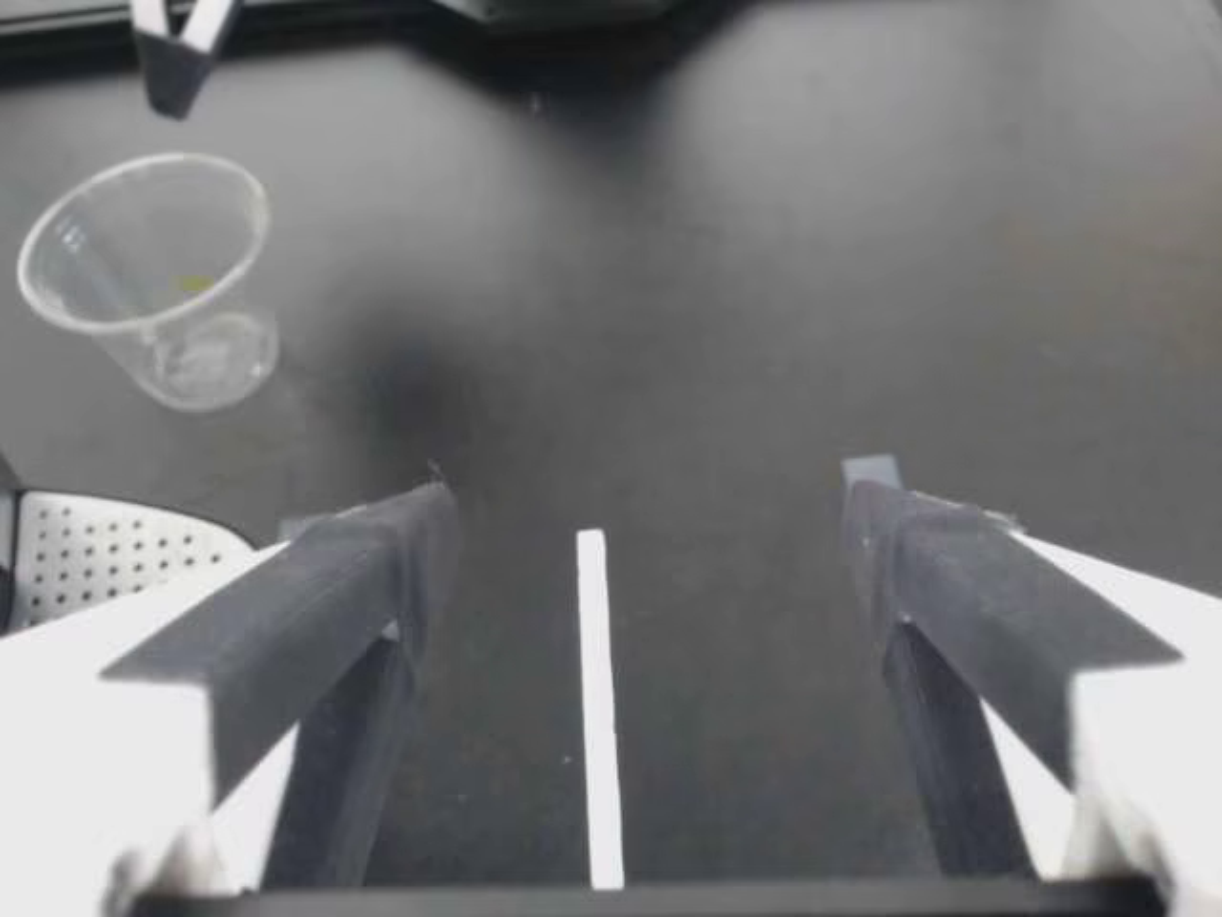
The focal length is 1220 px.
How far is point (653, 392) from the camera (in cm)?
46.9
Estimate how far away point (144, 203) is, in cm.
47.9
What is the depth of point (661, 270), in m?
0.504
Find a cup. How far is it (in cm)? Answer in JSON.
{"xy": [138, 262], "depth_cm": 49.7}
